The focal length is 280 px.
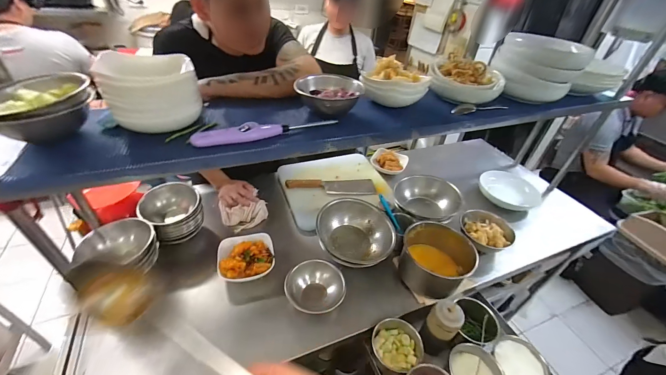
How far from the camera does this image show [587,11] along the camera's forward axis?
1.604 metres

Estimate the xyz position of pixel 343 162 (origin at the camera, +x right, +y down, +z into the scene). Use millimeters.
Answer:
(46, -103, 1167)

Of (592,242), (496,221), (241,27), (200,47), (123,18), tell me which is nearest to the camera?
(241,27)

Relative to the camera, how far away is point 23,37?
109.4cm

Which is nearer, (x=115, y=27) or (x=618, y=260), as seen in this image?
(x=618, y=260)

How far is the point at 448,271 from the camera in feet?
2.618

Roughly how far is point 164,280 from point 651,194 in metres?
2.214

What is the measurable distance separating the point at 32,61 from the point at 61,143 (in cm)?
107.2

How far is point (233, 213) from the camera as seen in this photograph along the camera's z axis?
0.911m

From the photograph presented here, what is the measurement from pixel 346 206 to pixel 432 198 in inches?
13.00

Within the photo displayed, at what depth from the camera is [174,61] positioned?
0.551m

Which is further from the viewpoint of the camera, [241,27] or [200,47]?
[200,47]

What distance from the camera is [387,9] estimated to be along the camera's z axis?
2106 mm

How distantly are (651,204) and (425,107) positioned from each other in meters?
1.641

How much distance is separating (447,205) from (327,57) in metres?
0.941

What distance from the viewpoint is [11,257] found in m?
1.540

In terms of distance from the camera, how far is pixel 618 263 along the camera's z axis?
1.455m

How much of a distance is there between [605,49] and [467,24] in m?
1.170

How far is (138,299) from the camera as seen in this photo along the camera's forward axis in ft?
1.600

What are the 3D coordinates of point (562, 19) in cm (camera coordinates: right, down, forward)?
(142.5, -104.4, 174.2)

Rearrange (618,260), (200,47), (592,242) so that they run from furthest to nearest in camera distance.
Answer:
1. (618,260)
2. (592,242)
3. (200,47)

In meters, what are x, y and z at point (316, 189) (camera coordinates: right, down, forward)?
(-0.059, 0.008, 1.021)
